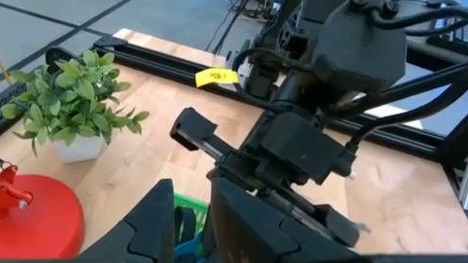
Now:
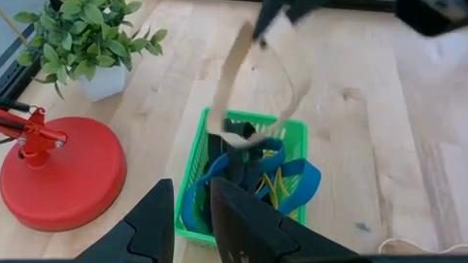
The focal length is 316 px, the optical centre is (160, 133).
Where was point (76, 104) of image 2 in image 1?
[46, 162]
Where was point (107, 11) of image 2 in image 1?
[98, 85]
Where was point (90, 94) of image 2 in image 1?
[63, 155]
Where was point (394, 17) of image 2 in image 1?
[345, 138]
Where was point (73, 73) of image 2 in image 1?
[53, 136]
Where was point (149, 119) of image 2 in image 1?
[115, 191]
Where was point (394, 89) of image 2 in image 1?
[340, 204]
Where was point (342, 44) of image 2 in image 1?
hidden
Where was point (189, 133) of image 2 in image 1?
hidden
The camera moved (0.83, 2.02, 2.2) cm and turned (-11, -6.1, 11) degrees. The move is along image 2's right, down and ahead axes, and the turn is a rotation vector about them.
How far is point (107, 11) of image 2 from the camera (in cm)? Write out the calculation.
Same point in image 1: (98, 85)
Lens distortion: small
Without the rotation = (98, 85) rotated by (11, 6.1, -11) degrees = (116, 32)
Disparity in y = 32 − 11 = 21 px
Pixels from centre = 32 − 133 = -101 px
Depth = (focal length × move down − pixels from centre × move ahead) ÷ disparity = (316 × 2.02 − (-101) × 2.2) ÷ 21 = (638.32 − (-222.2)) ÷ 21 = 860.52 ÷ 21 = 41.0 cm
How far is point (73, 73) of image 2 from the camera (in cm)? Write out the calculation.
Same point in image 1: (53, 136)
Lens distortion: small
Without the rotation = (53, 136) rotated by (11, 6.1, -11) degrees = (85, 93)
Disparity in y = 93 − 73 = 20 px
Pixels from centre = 93 − 133 = -40 px
Depth = (focal length × move down − pixels from centre × move ahead) ÷ disparity = (316 × 2.02 − (-40) × 2.2) ÷ 20 = (638.32 − (-88)) ÷ 20 = 726.32 ÷ 20 = 36.3 cm
